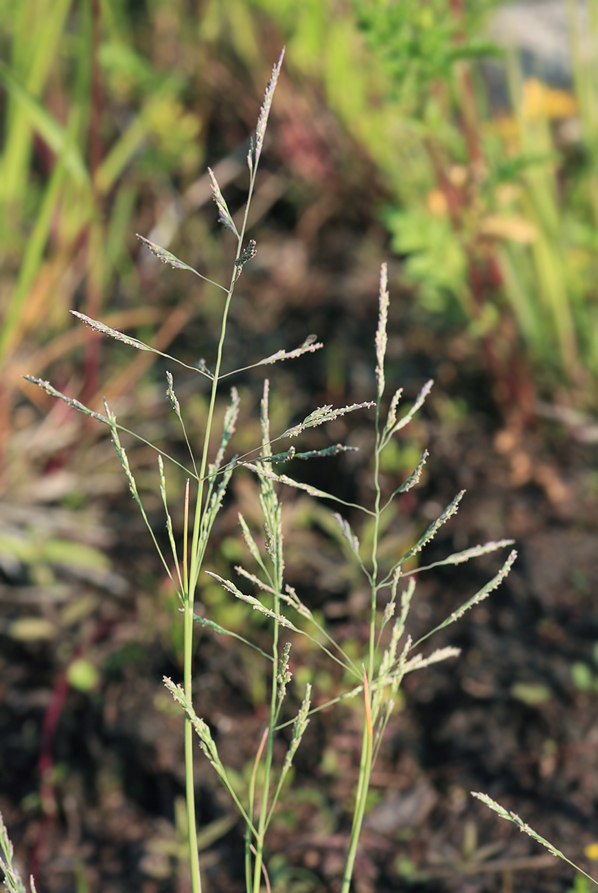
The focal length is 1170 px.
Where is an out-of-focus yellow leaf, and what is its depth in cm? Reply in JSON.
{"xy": [509, 228], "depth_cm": 47.3}
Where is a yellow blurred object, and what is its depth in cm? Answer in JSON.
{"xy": [547, 101], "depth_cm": 57.1}
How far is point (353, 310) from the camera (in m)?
0.60
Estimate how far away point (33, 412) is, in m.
0.57
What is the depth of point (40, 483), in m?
0.53
